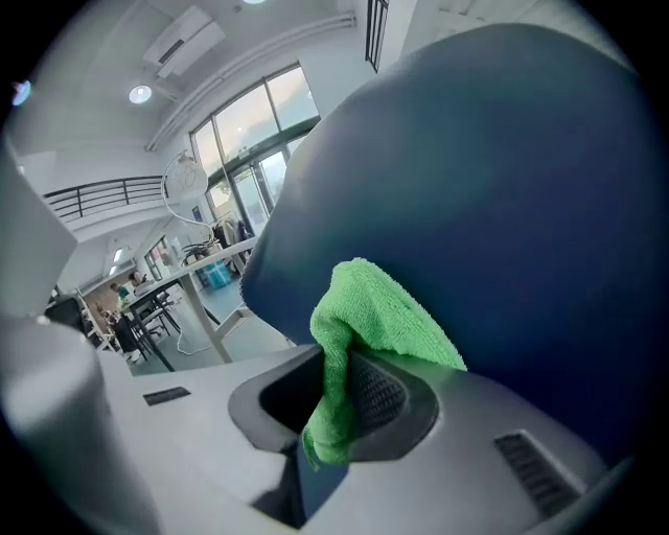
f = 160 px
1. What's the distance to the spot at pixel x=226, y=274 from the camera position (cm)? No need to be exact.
319 cm
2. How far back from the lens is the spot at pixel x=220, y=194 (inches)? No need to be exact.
130 in
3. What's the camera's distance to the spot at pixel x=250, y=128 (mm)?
2696 mm
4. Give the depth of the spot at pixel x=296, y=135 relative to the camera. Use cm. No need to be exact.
272 cm
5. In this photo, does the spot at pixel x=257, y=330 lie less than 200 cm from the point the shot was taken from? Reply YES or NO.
YES
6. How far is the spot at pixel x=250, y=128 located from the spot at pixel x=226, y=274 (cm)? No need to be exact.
347 cm
